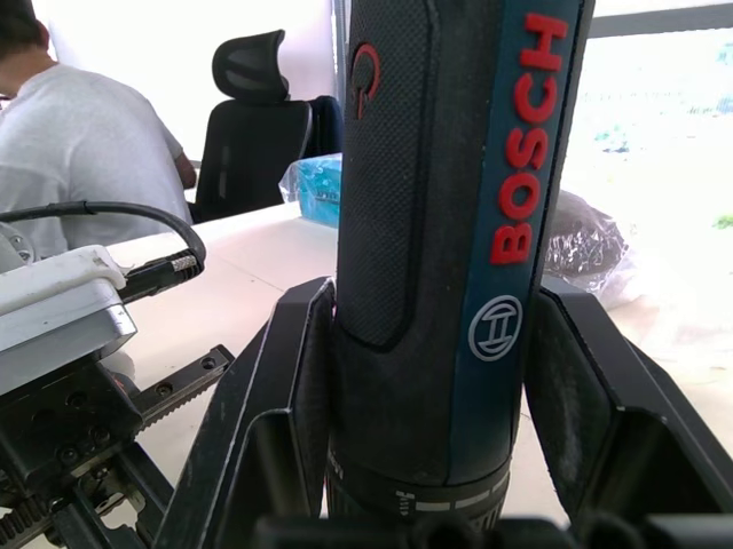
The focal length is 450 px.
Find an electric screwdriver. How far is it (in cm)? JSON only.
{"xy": [464, 85], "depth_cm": 5.7}
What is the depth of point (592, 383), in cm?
6.1
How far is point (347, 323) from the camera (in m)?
0.076
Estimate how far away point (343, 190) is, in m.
0.074
